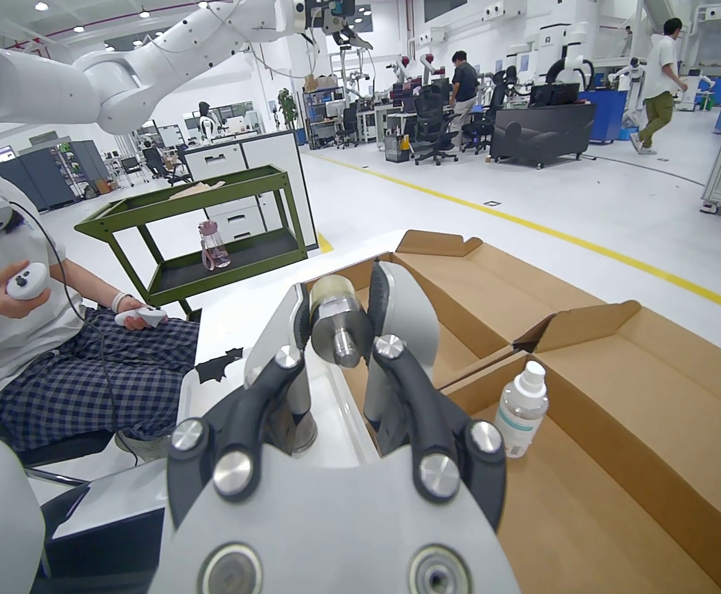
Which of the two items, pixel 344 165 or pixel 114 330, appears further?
pixel 344 165

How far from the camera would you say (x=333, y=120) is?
566.7cm

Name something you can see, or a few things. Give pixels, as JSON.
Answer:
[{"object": "shiny metal bolt", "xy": [335, 332]}]

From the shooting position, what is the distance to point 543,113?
2.984 meters

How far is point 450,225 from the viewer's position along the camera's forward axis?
2.236 meters

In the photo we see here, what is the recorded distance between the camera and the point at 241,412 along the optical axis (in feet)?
0.233

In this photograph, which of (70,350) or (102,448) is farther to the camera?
(70,350)

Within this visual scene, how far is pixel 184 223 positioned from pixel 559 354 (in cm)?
401.4

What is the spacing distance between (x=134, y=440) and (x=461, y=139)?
16.777 ft

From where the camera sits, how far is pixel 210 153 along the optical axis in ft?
5.375

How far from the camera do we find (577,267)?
1.552 metres

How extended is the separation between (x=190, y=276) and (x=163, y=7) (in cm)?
694.4

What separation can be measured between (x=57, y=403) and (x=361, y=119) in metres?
6.544

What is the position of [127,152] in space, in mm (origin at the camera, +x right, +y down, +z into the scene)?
(-4700, -2898, 4983)

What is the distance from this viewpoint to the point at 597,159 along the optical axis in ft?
11.178

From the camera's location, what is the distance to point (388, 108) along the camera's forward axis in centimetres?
471.3

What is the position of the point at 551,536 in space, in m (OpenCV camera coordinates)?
(0.181, 0.226, 0.253)

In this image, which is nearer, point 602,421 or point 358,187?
point 602,421
